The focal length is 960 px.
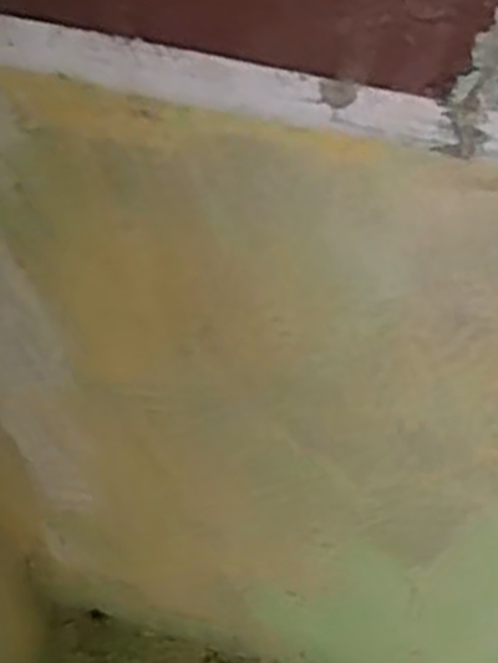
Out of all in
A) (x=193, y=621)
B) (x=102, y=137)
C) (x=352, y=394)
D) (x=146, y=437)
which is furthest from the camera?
(x=193, y=621)

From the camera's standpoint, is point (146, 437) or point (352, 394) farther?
point (146, 437)

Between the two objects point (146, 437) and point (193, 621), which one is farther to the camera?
point (193, 621)

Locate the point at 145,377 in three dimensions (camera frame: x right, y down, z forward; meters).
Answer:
(-0.061, 0.028, 0.567)

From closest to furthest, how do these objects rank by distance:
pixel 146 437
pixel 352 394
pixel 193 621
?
pixel 352 394
pixel 146 437
pixel 193 621

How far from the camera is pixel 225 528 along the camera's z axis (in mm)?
732

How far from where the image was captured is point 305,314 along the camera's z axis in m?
0.48

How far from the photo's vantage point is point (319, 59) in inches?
11.85

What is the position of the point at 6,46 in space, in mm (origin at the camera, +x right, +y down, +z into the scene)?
(-78, -91, 337)

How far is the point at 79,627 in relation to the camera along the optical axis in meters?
1.03

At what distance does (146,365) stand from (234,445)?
0.09 m

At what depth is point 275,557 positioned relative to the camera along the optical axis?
2.497ft

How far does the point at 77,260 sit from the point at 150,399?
0.410 feet

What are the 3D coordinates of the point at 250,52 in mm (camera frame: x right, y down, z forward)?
(1, -82, 304)

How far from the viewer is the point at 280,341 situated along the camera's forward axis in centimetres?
50.6

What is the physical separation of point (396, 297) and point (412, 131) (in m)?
0.14

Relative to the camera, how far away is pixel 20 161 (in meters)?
0.44

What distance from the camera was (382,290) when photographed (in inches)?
17.77

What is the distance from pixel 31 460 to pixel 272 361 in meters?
0.27

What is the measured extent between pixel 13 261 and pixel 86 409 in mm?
143

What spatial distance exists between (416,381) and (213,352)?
0.367 ft

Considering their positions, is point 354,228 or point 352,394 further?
point 352,394

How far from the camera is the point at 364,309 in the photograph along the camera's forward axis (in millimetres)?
466
